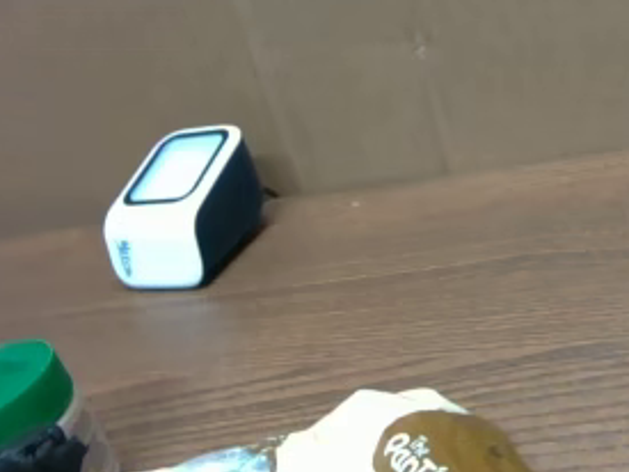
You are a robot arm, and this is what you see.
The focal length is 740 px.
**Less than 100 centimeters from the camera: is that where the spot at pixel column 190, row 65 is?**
yes

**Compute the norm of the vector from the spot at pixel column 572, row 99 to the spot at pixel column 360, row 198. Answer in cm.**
20.3 centimeters

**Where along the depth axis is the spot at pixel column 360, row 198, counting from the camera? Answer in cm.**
65.9 centimeters

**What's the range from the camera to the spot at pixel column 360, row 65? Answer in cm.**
62.7 centimeters

